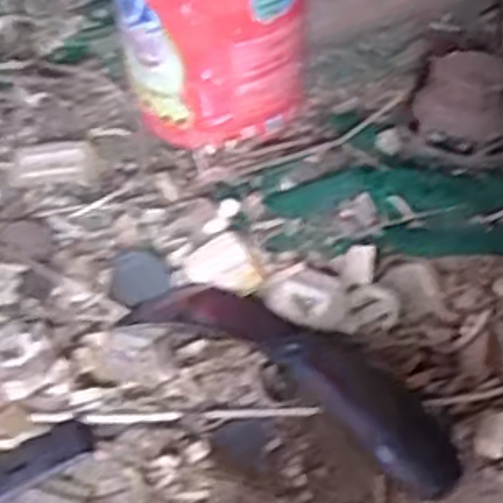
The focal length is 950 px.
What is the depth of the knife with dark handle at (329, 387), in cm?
56.9
